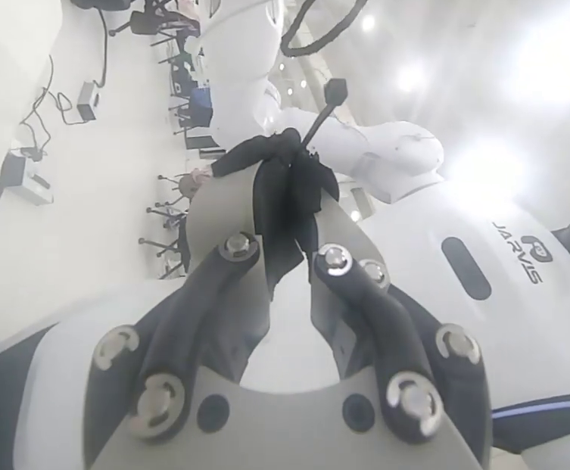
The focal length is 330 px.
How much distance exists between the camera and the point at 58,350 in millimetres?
379

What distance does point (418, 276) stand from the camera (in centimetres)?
38.4

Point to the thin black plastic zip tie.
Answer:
[322, 114]

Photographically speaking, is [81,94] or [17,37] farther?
[81,94]

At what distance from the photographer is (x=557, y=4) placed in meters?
4.19

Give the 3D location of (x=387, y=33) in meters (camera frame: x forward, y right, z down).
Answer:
(6.390, 2.187, -4.302)

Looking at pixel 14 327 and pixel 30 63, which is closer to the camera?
pixel 30 63

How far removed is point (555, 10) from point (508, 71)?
3.321 ft

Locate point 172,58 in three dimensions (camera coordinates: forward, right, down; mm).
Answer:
(5195, -1857, -2969)

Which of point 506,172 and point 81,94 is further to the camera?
point 506,172

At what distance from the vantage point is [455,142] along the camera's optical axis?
6.38 m

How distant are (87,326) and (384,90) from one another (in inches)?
312.31

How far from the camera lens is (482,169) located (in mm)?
6131

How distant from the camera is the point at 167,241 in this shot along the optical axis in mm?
4403

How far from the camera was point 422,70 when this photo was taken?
637.0 centimetres

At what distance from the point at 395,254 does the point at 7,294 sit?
169.0cm

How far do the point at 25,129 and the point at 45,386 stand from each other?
162.0 cm

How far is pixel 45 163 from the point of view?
1718 mm
